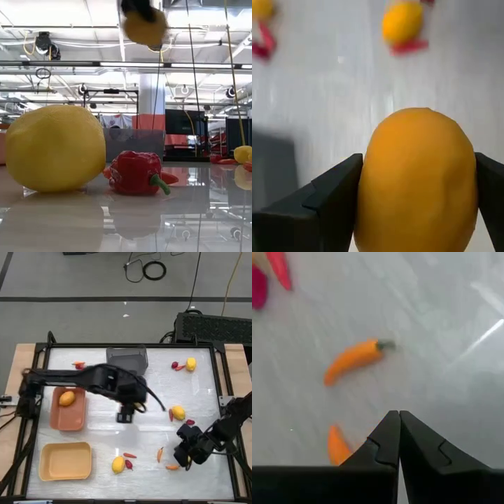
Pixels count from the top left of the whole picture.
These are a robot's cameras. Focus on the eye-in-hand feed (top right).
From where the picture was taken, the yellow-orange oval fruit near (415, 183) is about 77 mm away.
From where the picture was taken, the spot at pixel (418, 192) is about 76 mm away.
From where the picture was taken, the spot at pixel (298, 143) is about 377 mm away.
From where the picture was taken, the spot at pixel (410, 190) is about 77 mm away.
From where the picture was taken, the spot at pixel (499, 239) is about 77 mm away.
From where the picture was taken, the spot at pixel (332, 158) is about 360 mm away.
